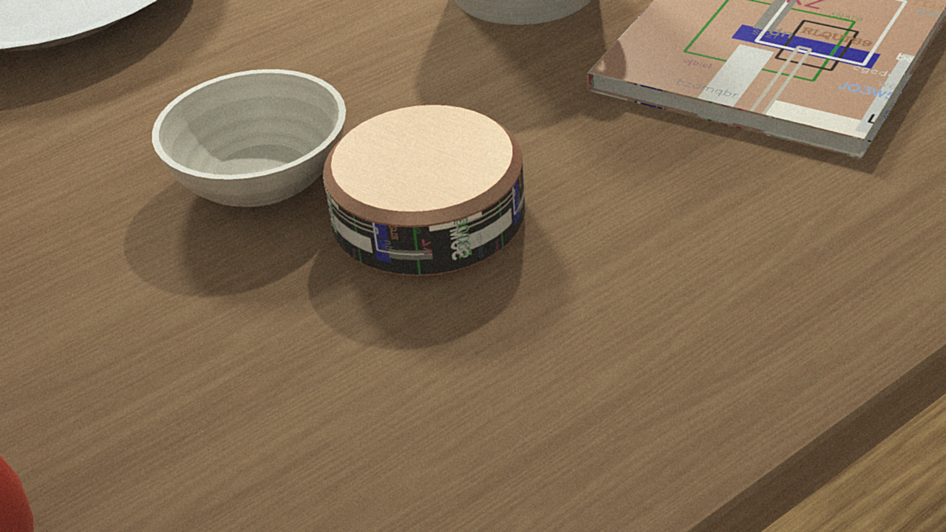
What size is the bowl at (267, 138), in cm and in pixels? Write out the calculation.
Physical span ≈ 8.5 cm
Endpoints: (152, 138), (341, 138)
Span in pixels = 341 - 152 = 189 px
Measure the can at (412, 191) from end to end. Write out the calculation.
Physical span ≈ 8.2 cm
Endpoints: (326, 197), (523, 185)
Span in pixels = sqrt((523 - 326)^2 + (197 - 185)^2) = 197 px
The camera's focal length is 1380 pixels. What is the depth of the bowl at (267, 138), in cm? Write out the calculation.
Depth = focal length * physical span / span in pixels = 1380 * 8.5 / 189 = 62.1 cm
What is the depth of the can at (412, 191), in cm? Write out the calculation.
Depth = focal length * physical span / span in pixels = 1380 * 8.2 / 197 = 57.4 cm
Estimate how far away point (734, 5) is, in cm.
71.0
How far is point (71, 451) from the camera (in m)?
0.516
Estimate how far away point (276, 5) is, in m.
0.767
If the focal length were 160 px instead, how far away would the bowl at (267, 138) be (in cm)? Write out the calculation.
Depth = focal length * physical span / span in pixels = 160 * 8.5 / 189 = 7.2 cm
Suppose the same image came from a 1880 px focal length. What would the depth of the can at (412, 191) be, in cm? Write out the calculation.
Depth = focal length * physical span / span in pixels = 1880 * 8.2 / 197 = 78.3 cm
